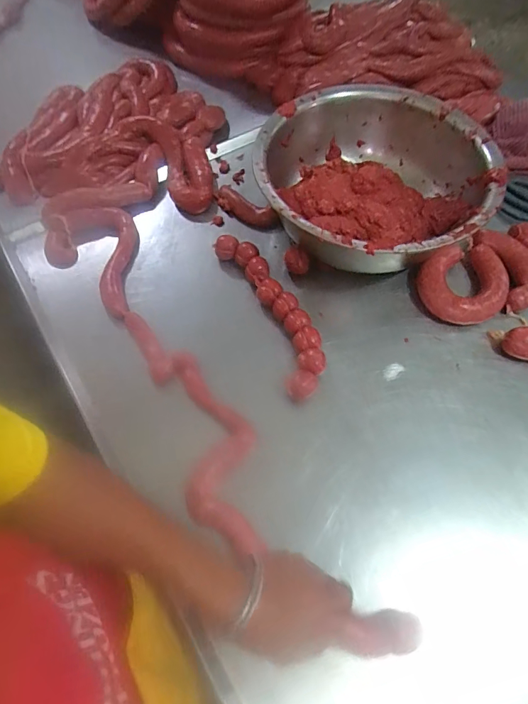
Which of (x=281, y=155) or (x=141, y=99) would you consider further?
(x=141, y=99)

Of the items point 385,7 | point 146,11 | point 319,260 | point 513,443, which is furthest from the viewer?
point 146,11

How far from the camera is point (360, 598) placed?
42.8 centimetres

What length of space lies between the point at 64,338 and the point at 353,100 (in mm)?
571

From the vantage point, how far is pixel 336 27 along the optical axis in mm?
797

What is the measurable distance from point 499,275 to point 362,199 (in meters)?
0.232

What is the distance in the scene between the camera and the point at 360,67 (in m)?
0.759

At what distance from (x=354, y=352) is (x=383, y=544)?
0.241 meters

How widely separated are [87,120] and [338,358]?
667 mm

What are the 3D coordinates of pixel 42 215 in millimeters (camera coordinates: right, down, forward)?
(-365, -226, 668)

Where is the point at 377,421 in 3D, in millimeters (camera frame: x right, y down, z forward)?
(141, 87, 505)

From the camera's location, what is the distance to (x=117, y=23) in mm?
1028

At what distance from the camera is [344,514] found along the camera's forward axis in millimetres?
458

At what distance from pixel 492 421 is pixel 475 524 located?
12.7cm

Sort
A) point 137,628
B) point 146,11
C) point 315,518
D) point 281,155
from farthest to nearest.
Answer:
point 146,11 → point 281,155 → point 315,518 → point 137,628

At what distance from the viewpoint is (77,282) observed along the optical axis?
2.001ft

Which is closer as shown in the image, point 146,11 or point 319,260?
point 319,260

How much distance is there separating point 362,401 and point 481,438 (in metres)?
0.150

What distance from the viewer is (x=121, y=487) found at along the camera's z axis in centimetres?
34.0

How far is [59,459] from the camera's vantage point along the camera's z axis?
33.2 centimetres

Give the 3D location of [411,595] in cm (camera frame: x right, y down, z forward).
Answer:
(16.1, 26.4, 44.0)

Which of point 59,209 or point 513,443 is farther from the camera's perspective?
point 59,209

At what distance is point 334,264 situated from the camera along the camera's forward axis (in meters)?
0.587
